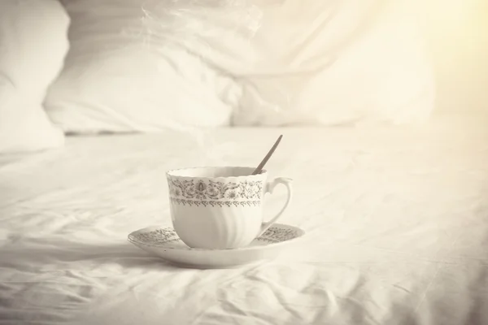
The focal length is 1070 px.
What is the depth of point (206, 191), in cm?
86.6
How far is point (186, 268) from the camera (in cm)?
85.9
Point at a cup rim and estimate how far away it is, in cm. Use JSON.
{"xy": [207, 167], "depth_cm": 92.7}
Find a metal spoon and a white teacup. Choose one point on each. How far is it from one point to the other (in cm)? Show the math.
Metal spoon: pixel (267, 157), depth ~ 91.3 cm
White teacup: pixel (220, 205), depth ~ 86.9 cm
Gap in the image plane ~ 5.6 cm
Depth gap = 91.3 - 86.9 = 4.4 cm
Straight-line distance = sqrt(gap in the image plane**2 + depth gap**2) = sqrt(5.6**2 + 4.4**2) = 7.1 cm
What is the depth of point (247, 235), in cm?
88.6
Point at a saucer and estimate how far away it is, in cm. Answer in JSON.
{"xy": [214, 257], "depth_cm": 84.2}
